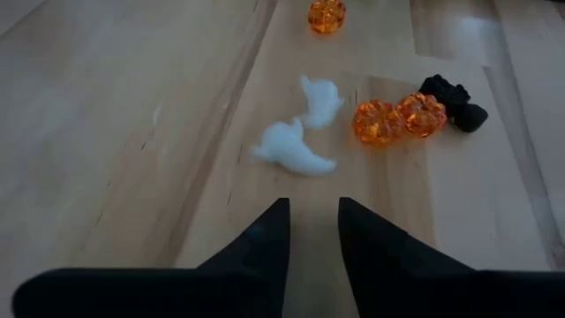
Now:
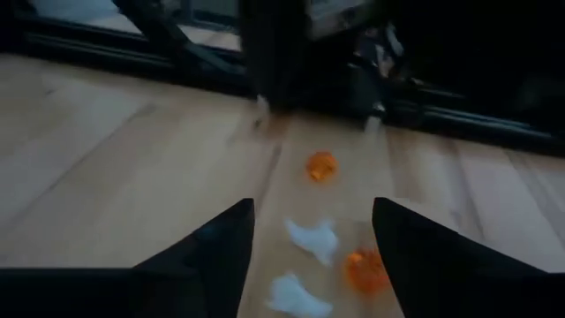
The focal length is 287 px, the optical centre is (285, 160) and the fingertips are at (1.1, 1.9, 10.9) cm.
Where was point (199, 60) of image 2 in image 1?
out of view
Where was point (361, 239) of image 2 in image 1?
[372, 96]
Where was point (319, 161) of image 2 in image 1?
[324, 10]
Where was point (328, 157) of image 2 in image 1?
[335, 6]
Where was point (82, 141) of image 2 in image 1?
out of view
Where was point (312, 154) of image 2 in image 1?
[316, 3]
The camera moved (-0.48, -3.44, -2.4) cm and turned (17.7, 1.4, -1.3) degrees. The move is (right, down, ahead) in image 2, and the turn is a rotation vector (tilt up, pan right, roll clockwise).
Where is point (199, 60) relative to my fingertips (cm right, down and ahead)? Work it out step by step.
Same point in image 1: out of view, so can't triangulate
Depth ≈ 28.8 cm
Right of the camera = (x − centre x) × depth ÷ focal length = (199 − 285) × 28.8 ÷ 287 = -8.6 cm
Down from the camera = (y − centre y) × depth ÷ focal length = (60 − 160) × 28.8 ÷ 287 = -10.0 cm
From the fingertips = (right, down, depth) − fingertips = (-8.6, -10.0, 28.8) − (1.1, 1.9, 10.9) = (-9.7, -11.9, 17.9) cm
Would the fingertips close on that exact spot? no
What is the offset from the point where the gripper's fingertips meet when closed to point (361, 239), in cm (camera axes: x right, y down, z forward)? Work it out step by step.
Same point in image 1: (372, 96)
Lens distortion: small
With the camera's turn undone = (372, 96) rotated by (-17.7, -1.4, 1.3) degrees = (363, 188)
Parallax in y = 188 − 239 = -51 px
Pixels from centre = 188 − 160 = 28 px
Depth = (focal length × move down − pixels from centre × move ahead) ÷ parallax = (287 × (-3.44) − 28 × (-2.4)) ÷ (-51) = (-987.28 − (-67.2)) ÷ (-51) = -920.08 ÷ (-51) = 18.0 cm
Right of the camera = (x − centre x) × depth ÷ focal length = (361 − 285) × 18.0 ÷ 287 = 4.8 cm
Down from the camera = (y − centre y) × depth ÷ focal length = (239 − 160) × 18.0 ÷ 287 = 5.0 cm
From the fingertips = (right, down, depth) − fingertips = (4.8, 5.0, 18.0) − (1.1, 1.9, 10.9) = (3.7, 3.1, 7.1) cm
Would the fingertips close on that exact spot? no
